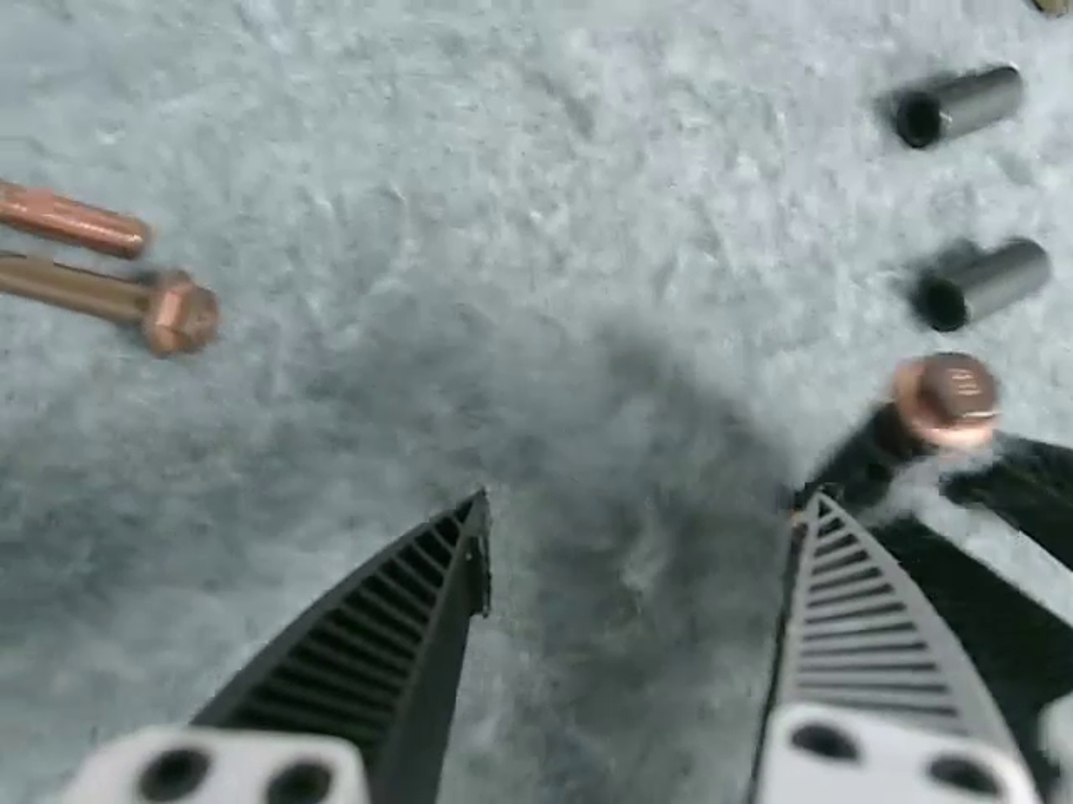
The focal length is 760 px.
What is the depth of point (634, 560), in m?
0.19
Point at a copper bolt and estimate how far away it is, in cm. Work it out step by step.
Location: (176, 314)
Edge pixels: (33, 299), (216, 318)
Apparent size = √((216 - 33)² + (318 - 299)²) = 184 px
Actual size ≈ 3.9 cm
Depth = focal length · actual size / apparent size = 760 · 3.9 / 184 = 16.1 cm
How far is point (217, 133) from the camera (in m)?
0.19
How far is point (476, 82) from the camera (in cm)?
20.9
